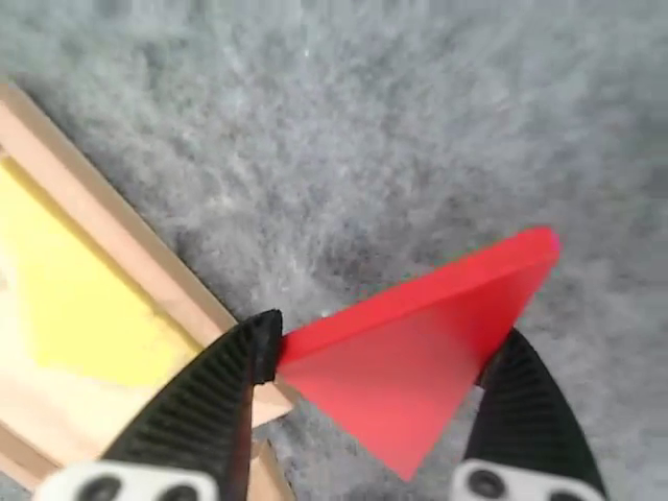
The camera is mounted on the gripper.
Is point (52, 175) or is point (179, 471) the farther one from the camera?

point (52, 175)

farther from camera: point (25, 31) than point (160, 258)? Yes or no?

no

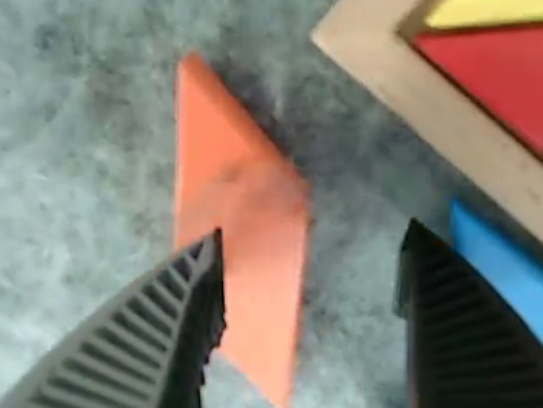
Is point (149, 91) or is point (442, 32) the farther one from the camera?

point (149, 91)

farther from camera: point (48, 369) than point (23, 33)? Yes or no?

no

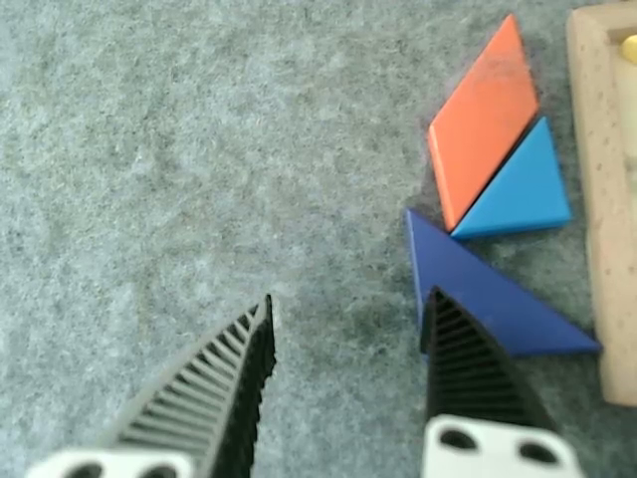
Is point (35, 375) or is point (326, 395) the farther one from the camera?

point (35, 375)

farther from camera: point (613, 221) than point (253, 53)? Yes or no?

no

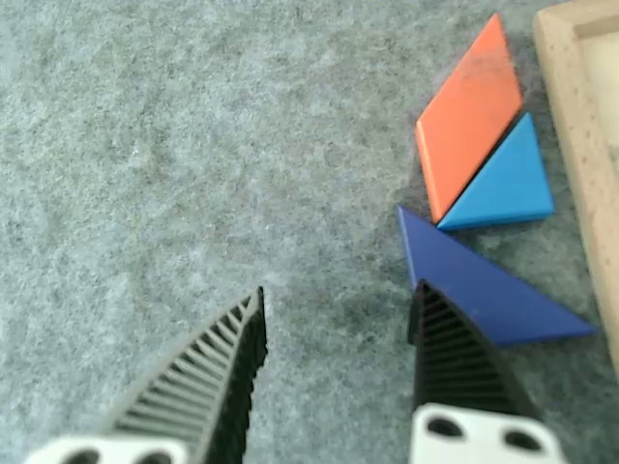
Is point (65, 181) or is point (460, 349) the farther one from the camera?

point (65, 181)

